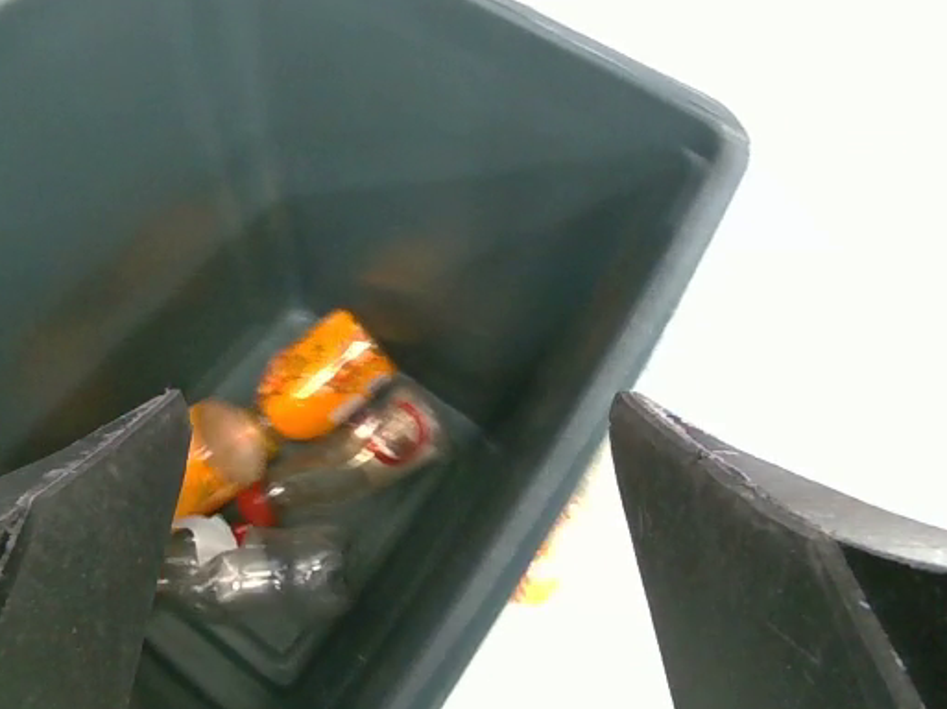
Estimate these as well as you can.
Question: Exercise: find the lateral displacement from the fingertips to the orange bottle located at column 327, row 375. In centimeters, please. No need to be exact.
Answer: Left 5 centimeters

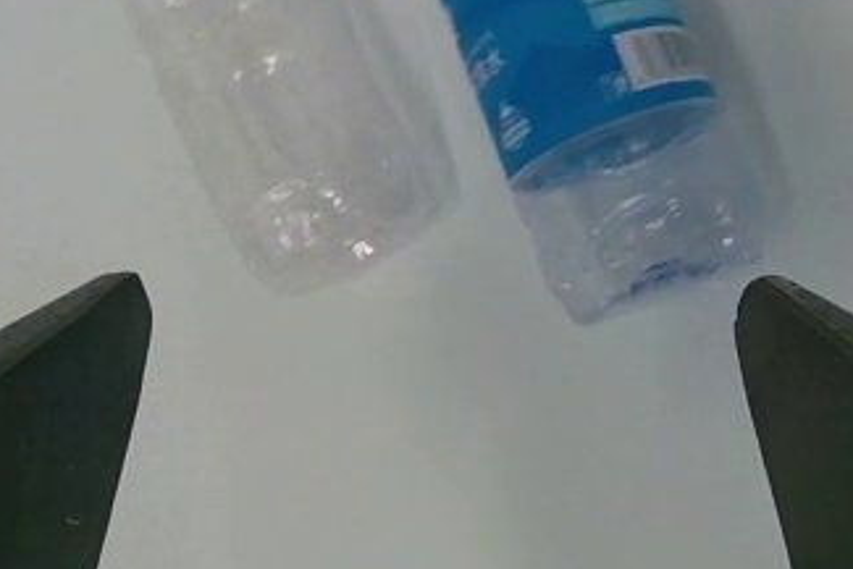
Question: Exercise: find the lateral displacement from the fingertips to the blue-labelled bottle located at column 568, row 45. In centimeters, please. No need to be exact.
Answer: Right 3 centimeters

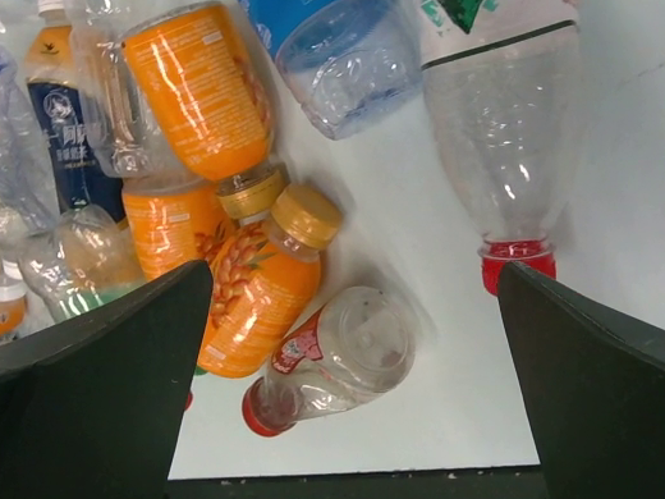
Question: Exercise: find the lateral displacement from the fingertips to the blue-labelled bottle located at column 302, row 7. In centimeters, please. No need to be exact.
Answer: Left 2 centimeters

